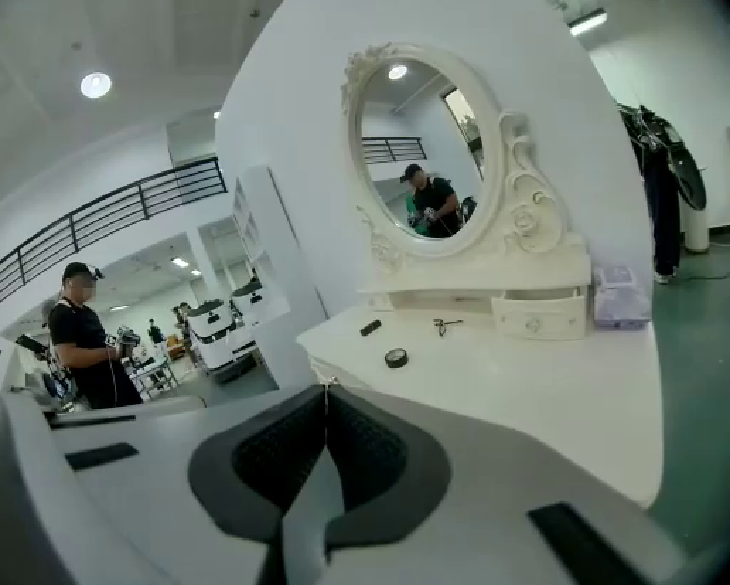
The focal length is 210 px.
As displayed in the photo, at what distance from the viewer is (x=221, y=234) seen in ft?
11.557

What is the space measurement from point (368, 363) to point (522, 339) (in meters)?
0.329

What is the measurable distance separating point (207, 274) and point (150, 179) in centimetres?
221.9

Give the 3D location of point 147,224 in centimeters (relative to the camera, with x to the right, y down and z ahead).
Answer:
(-370.6, -116.0, 243.1)

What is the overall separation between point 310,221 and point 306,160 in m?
0.384

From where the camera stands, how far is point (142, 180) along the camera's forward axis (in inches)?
90.41

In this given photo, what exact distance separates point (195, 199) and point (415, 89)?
13.654 ft

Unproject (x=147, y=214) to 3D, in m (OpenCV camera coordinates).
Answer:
(-3.773, -1.362, 2.442)

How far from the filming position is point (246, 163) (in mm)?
1807

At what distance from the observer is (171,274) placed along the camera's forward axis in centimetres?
359.4

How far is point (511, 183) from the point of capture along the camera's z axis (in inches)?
15.87

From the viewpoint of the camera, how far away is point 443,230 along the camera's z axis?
629 millimetres

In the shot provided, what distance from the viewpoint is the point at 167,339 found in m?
3.514

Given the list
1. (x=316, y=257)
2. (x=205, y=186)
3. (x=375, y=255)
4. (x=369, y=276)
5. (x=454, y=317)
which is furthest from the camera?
(x=205, y=186)

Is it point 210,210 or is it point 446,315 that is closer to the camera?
point 446,315

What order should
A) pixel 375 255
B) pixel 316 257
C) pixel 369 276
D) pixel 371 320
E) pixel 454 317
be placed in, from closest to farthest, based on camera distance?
pixel 454 317
pixel 371 320
pixel 375 255
pixel 369 276
pixel 316 257

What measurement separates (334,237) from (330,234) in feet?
0.140

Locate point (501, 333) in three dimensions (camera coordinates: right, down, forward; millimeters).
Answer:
(279, 84, 407)

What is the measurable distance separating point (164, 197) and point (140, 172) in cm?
93.3

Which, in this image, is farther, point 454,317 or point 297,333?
point 297,333

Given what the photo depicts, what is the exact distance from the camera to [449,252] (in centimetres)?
61.1

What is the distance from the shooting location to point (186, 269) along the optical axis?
377.8 cm

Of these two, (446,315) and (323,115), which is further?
(323,115)
